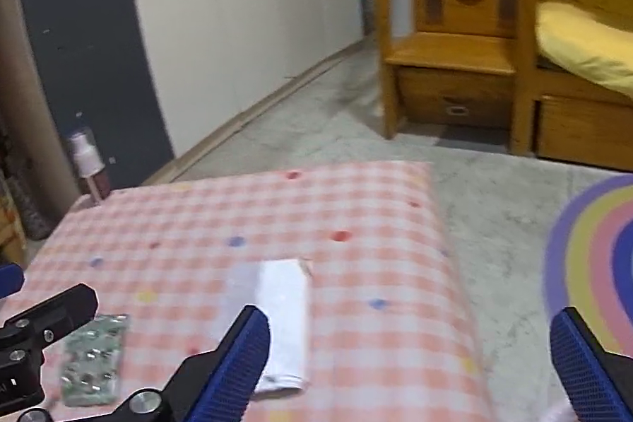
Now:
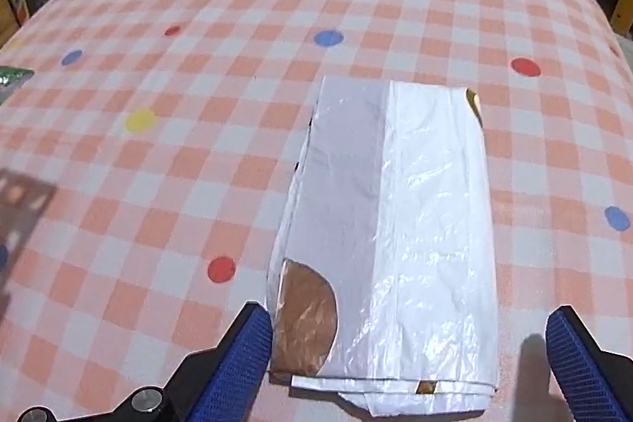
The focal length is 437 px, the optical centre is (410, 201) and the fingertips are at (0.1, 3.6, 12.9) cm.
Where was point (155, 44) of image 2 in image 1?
[145, 254]
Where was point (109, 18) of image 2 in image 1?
[113, 237]
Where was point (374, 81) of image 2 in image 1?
[258, 263]
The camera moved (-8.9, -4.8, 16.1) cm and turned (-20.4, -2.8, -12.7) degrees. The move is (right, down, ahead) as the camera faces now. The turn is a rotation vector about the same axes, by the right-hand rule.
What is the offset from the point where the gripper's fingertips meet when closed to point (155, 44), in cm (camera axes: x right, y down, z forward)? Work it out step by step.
In image 1: (145, 254)
Lens distortion: too large to triangulate
Estimated depth ≈ 19.6 cm
Right of the camera ≈ -13.8 cm
Down from the camera ≈ -8.5 cm
Offset = (right, down, depth) − fingertips = (-13.8, -8.5, 19.6) − (0.1, 3.6, 12.9) = (-13.9, -12.1, 6.7) cm
Is that point where the fingertips would close? no
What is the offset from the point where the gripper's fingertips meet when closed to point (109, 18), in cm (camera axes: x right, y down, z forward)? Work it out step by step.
In image 1: (113, 237)
Lens distortion: too large to triangulate
Estimated depth ≈ 21.3 cm
Right of the camera ≈ -19.3 cm
Down from the camera ≈ -11.8 cm
Offset = (right, down, depth) − fingertips = (-19.3, -11.8, 21.3) − (0.1, 3.6, 12.9) = (-19.4, -15.4, 8.4) cm
Is that point where the fingertips would close? no
